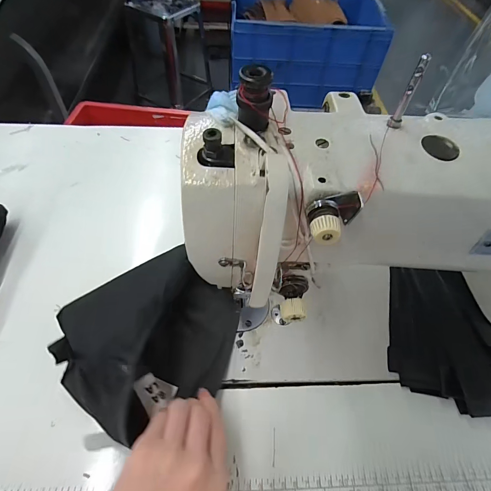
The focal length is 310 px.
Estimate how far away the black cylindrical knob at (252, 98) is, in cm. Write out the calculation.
Edge pixels: (256, 63), (256, 133)
Real size: about 3.7 cm
Size in pixels = 133 - 63 = 70 px
Depth = focal length * real size / size in pixels = 310 * 3.7 / 70 = 16.4 cm
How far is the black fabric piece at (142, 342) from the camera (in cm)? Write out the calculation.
Edge pixels: (67, 392), (231, 294)
Real size: about 18.2 cm
Size in pixels = sqrt((231 - 67)^2 + (392 - 294)^2) = 191 px
Depth = focal length * real size / size in pixels = 310 * 18.2 / 191 = 29.5 cm
